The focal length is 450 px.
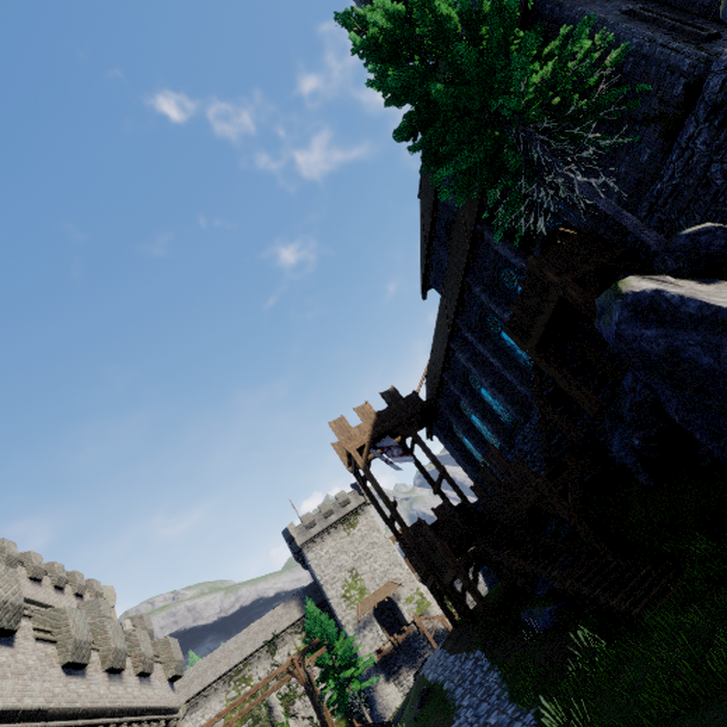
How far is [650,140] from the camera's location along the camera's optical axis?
11269mm

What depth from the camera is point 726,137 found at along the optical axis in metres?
9.35

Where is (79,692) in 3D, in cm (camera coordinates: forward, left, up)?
(1615, 926, -1080)

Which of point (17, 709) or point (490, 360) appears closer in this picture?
point (17, 709)

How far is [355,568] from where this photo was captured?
55.9 metres

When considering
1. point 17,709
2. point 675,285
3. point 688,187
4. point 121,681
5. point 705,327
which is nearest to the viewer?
point 705,327

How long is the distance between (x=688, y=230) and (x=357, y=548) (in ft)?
182

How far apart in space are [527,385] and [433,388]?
1021 cm

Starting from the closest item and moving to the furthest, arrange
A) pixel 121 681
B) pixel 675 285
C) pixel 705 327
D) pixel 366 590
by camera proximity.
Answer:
pixel 705 327 < pixel 675 285 < pixel 121 681 < pixel 366 590

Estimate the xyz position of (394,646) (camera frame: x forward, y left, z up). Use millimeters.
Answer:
(50649, -3713, -30881)

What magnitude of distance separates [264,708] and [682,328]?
59.4m

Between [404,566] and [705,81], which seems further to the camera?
[404,566]

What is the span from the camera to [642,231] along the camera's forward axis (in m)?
9.69

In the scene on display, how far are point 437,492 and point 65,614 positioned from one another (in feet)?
64.0

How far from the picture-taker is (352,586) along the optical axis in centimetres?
5470

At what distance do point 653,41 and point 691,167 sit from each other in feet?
10.7

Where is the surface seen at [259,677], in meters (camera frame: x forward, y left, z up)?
(52.21, 11.03, -34.38)

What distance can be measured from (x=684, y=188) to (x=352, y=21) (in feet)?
37.9

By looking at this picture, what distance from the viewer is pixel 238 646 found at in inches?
2120

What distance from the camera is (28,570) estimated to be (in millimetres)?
33110

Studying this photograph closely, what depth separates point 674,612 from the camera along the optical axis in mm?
10933

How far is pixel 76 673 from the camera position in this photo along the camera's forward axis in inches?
652

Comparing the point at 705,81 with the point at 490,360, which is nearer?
the point at 705,81
